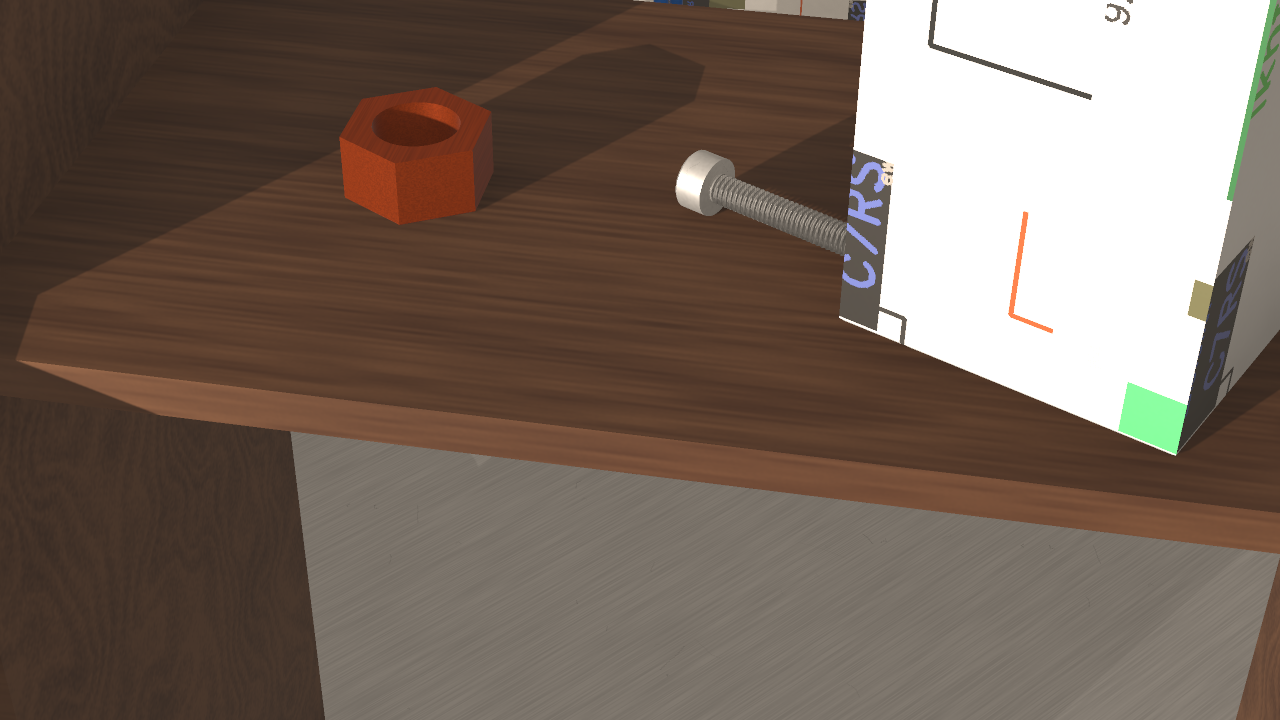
does the bolt at [721, 188] sit further than 34 in away from the lens
Write 1 for yes and 0 for no.
0
i need the depth for the nut at [417, 170]
Use inches.
14.4 in or so.
Is the point at [863, 666] nearer the camera than the point at [1225, 283], or is it the reverse?
The nearer one is the point at [1225, 283].
Judge whether the point at [1028, 397] lies more than 30 in away from the camera. Write 1 for yes and 0 for no.
0
how far away is the point at [1227, 717] from the camera in this shot
Use inches.
The camera is 25.4 in from the point at [1227, 717].
Please report the distance between the lens and the point at [917, 159]. Use inches.
12.6 in or so.
From the camera, how far is the point at [240, 13]? Use inches.
Around 17.3 in.
Could you tell me how far apart the bolt at [721, 188] and the nut at [417, 170] really are? Use inches.
2.2 in
